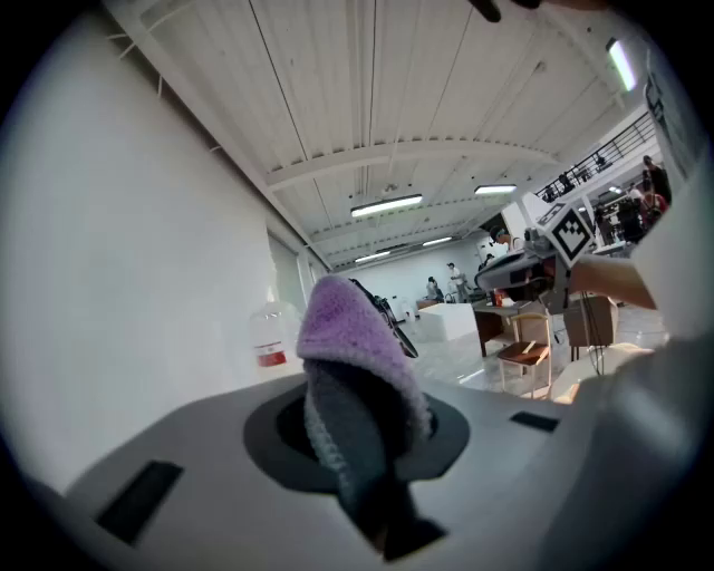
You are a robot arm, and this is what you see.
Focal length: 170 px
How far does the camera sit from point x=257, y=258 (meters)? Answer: 1.44
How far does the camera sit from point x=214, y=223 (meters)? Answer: 0.92
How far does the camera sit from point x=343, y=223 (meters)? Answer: 3.19
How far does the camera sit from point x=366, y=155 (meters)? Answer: 1.51
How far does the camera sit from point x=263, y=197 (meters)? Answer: 1.84
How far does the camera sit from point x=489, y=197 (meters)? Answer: 3.23
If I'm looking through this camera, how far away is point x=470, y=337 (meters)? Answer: 2.65
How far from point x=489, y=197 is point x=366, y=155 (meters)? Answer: 3.73
